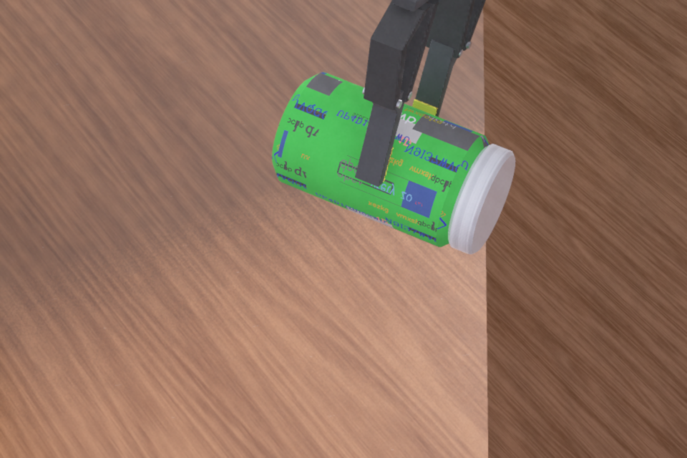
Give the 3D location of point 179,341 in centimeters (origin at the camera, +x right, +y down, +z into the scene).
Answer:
(-19.6, 13.5, 240.5)

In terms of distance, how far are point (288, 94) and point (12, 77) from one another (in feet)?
1.307

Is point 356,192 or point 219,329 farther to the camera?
point 219,329

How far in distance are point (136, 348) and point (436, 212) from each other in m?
1.322

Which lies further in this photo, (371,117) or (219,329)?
(219,329)

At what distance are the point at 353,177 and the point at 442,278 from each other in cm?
134.2

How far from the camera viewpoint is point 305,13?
9.634 feet

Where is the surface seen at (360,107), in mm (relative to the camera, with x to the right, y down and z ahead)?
(10, -69, 1140)

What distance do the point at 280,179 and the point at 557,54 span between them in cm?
27.8

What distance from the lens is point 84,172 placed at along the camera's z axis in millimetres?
2671

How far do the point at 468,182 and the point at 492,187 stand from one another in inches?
0.61

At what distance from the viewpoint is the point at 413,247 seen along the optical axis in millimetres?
2516

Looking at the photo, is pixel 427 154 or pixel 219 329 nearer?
pixel 427 154

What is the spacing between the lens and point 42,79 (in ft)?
9.326

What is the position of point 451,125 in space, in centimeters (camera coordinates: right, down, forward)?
(6.1, -5.9, 114.1)

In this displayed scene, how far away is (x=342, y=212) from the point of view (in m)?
2.577

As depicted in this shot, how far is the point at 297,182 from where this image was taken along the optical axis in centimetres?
115.8

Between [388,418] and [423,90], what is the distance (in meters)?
1.149

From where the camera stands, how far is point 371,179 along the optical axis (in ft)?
3.673

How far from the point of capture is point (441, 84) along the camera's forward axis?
3.840 feet

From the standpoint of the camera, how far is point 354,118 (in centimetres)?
113.6
